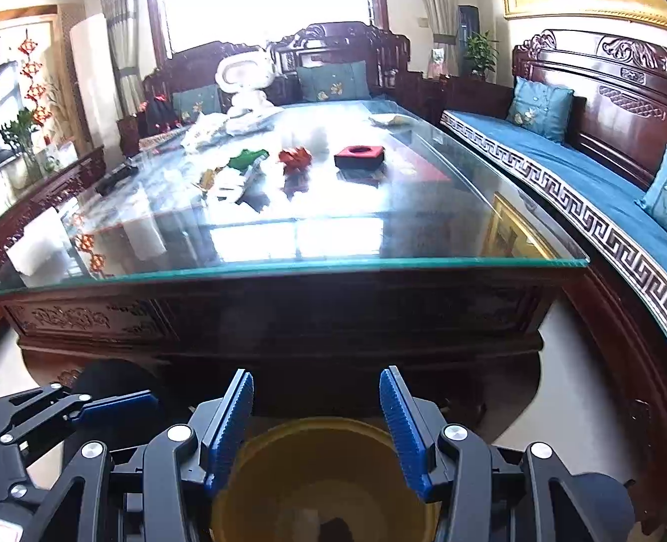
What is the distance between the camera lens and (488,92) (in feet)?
4.789

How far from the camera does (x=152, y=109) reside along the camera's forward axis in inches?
68.78

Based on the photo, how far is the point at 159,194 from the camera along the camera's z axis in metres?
0.462

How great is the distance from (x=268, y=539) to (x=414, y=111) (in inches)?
82.61

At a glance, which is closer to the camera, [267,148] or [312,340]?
[312,340]

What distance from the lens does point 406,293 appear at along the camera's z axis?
0.925 feet

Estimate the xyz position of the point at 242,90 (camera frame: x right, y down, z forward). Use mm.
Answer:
(-382, -810, 1142)

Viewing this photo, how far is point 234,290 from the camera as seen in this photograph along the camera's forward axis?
27.2cm

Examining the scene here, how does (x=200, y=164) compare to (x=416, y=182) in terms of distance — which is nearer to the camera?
(x=416, y=182)

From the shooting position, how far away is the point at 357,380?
1.178 feet

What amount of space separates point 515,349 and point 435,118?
1749mm

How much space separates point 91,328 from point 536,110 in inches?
76.43

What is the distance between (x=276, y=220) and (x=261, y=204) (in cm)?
5.2

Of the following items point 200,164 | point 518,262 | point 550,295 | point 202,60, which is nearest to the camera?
point 518,262

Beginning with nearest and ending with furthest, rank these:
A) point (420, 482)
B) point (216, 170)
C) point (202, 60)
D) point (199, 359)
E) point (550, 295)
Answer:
point (420, 482) → point (550, 295) → point (199, 359) → point (216, 170) → point (202, 60)

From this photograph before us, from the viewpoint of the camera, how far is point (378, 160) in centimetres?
44.3

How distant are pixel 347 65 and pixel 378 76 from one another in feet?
0.843

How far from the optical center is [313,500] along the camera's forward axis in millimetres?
459

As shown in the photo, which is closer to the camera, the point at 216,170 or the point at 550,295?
the point at 550,295

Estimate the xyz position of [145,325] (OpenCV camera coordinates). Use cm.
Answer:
(-23.3, 6.5, 32.5)

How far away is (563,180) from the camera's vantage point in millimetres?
689

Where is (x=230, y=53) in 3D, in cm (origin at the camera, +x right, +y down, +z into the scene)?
(-77.9, -176.8, 189.9)

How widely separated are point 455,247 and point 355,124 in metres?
0.626
